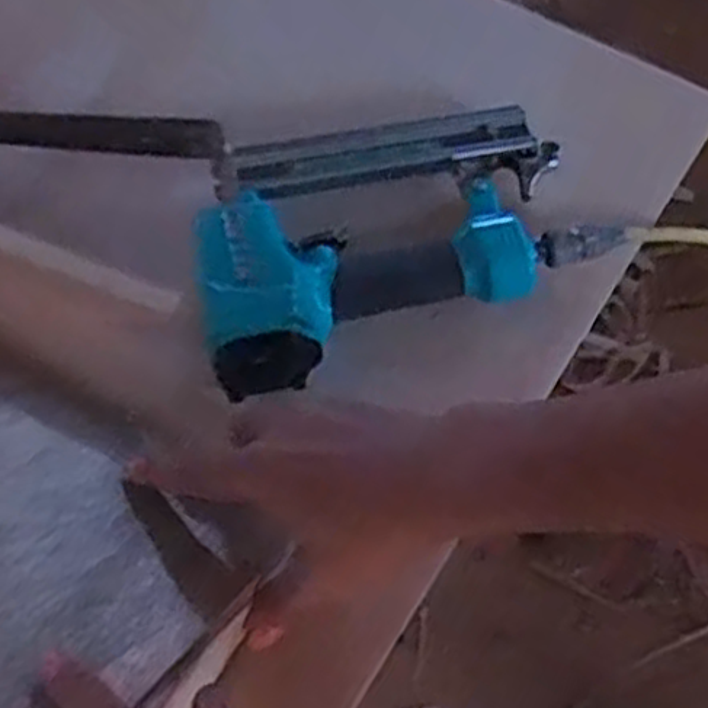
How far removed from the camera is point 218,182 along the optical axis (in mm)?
602

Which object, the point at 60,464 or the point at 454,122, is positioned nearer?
the point at 60,464

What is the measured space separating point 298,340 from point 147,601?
0.158m

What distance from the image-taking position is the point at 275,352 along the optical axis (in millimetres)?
551

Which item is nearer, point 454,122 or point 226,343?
point 226,343

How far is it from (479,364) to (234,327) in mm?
146

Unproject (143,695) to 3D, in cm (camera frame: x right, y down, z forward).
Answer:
(-8.8, 14.4, 42.9)

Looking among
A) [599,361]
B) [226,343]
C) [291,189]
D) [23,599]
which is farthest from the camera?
[599,361]

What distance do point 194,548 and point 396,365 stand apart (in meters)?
0.156

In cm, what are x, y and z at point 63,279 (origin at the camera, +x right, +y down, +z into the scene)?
(-17.2, -4.4, 60.0)

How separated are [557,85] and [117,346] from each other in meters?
0.384

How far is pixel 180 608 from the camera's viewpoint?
1.561 feet

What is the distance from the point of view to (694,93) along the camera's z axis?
675 millimetres

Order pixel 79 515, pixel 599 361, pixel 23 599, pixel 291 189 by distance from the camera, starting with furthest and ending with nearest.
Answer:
1. pixel 599 361
2. pixel 291 189
3. pixel 79 515
4. pixel 23 599

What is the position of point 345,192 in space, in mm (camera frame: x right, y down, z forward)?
(-5, -99, 614)

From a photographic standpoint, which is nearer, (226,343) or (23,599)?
(23,599)

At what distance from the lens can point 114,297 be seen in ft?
1.931

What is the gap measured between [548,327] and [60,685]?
33.6 cm

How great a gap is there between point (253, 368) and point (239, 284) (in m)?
0.047

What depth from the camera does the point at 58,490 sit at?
1.677ft

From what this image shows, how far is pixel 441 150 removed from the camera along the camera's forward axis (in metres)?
0.626

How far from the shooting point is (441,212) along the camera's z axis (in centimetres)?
60.0

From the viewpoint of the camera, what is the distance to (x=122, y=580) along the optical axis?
47.5 centimetres
